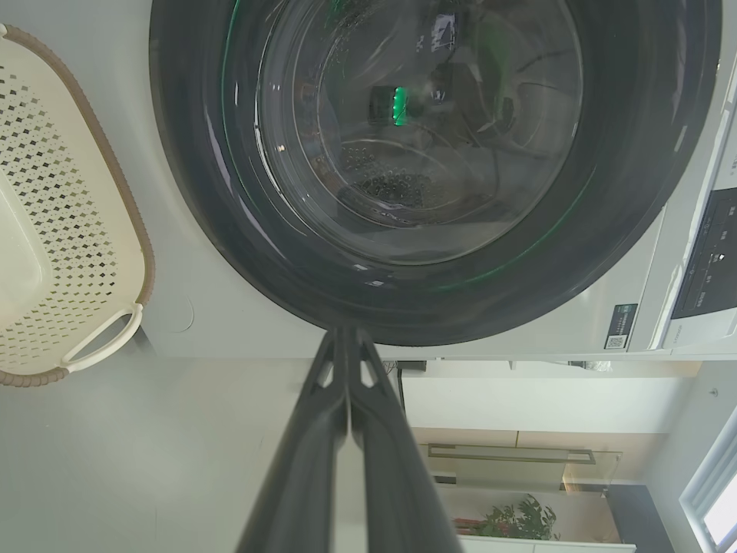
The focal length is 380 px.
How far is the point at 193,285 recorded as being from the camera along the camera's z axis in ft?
1.52

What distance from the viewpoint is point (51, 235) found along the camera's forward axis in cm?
40.1

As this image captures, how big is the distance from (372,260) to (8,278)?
442 millimetres

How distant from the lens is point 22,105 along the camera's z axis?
0.33 metres

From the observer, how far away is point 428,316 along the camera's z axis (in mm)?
442

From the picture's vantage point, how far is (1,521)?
1.197 ft

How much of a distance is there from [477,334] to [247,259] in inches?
10.65

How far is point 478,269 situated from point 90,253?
451 mm

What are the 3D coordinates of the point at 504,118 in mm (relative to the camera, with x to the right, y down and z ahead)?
(136, -158, 392)

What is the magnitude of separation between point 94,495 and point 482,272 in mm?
624

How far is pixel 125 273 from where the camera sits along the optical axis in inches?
17.01

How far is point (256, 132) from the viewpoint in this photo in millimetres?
410

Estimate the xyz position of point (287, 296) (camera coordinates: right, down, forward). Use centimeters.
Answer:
(-9.3, 2.4, 42.8)

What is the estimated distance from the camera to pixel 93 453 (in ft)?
1.66

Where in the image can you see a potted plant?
(522, 514)
